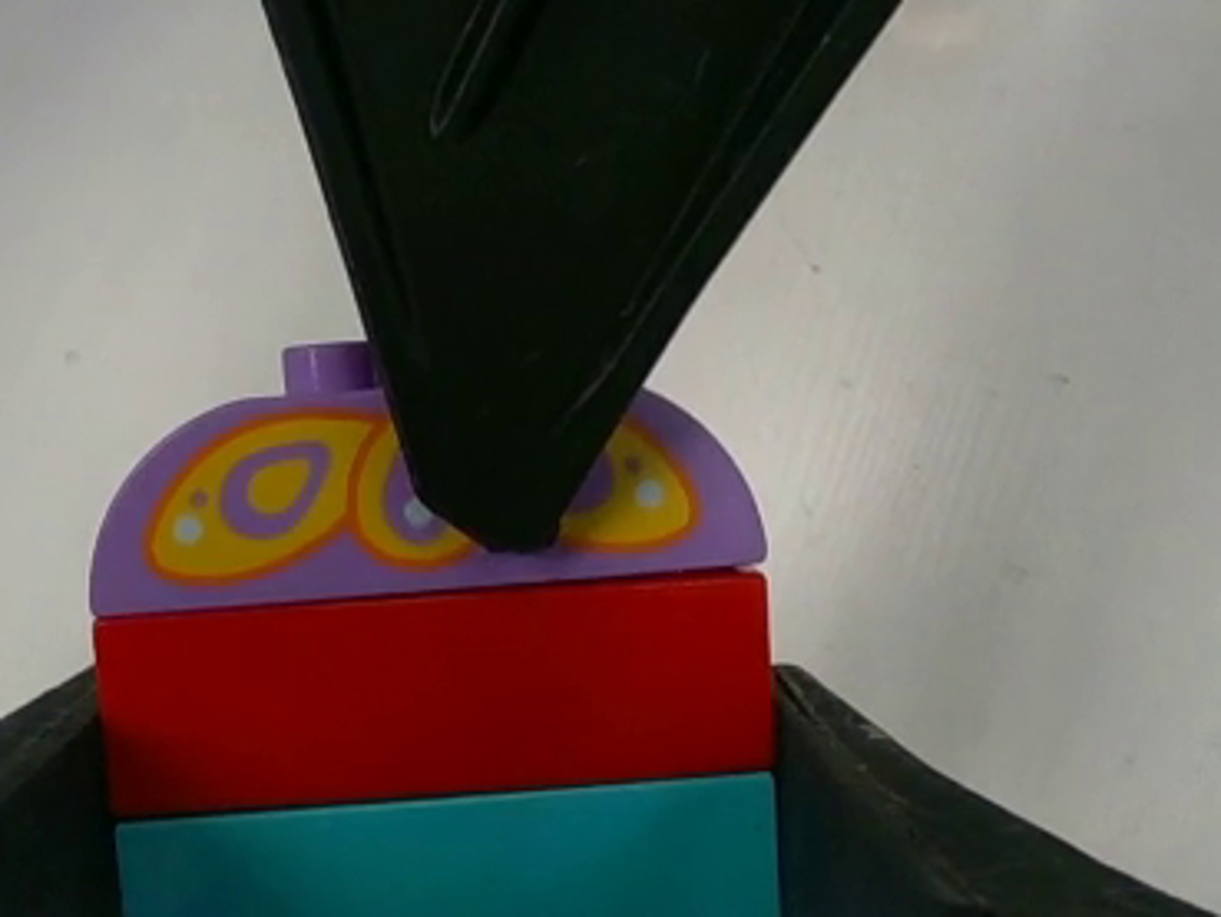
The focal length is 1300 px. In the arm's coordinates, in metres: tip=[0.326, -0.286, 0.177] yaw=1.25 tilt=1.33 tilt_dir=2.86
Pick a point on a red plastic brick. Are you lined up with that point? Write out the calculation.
Red plastic brick: pixel (577, 683)
Spot straight below the gripper: (445, 693)
Error right in the image ≈ 0.019 m
Error up in the image ≈ -0.009 m
Image right, in the arm's axes = (cos(yaw), sin(yaw)) = (cos(1.25), sin(1.25)) = (0.315, 0.949)
Image up, in the arm's axes = (-sin(yaw), cos(yaw)) = (-0.949, 0.315)
Move = error right × image right + error up × image up = 0.019 × (0.315, 0.949) + (-0.009) × (-0.949, 0.315) = (0.015, 0.015) m
Goal = tip + move = (0.326, -0.286) + (0.015, 0.015) = (0.341, -0.271) m
Distance to move = √(0.015² + 0.015²) = 0.021 m
Lined up (within 0.02 m)? 0.021 ≥ 0.02, so no
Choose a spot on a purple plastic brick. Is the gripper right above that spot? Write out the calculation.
Purple plastic brick: pixel (332, 379)
Spot straight below the gripper: (445, 693)
Error right in the image ≈ -0.004 m
Error up in the image ≈ 0.023 m
Image right, in the arm's axes = (cos(yaw), sin(yaw)) = (cos(1.25), sin(1.25)) = (0.315, 0.949)
Image up, in the arm's axes = (-sin(yaw), cos(yaw)) = (-0.949, 0.315)
Move = error right × image right + error up × image up = -0.004 × (0.315, 0.949) + 0.023 × (-0.949, 0.315) = (-0.023, 0.003) m
Goal = tip + move = (0.326, -0.286) + (-0.023, 0.003) = (0.303, -0.283) m
Distance to move = √((-0.023)² + 0.003²) = 0.023 m
Lined up (within 0.02 m)? 0.023 ≥ 0.02, so no
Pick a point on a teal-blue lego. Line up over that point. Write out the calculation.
Teal-blue lego: pixel (650, 875)
Spot straight below the gripper: (445, 693)
Error right in the image ≈ 0.024 m
Error up in the image ≈ -0.025 m
Image right, in the arm's axes = (cos(yaw), sin(yaw)) = (cos(1.25), sin(1.25)) = (0.315, 0.949)
Image up, in the arm's axes = (-sin(yaw), cos(yaw)) = (-0.949, 0.315)
Move = error right × image right + error up × image up = 0.024 × (0.315, 0.949) + (-0.025) × (-0.949, 0.315) = (0.031, 0.015) m
Goal = tip + move = (0.326, -0.286) + (0.031, 0.015) = (0.357, -0.271) m
Distance to move = √(0.031² + 0.015²) = 0.034 m
Lined up to begin with (within 0.02 m)? 0.034 ≥ 0.02, so no
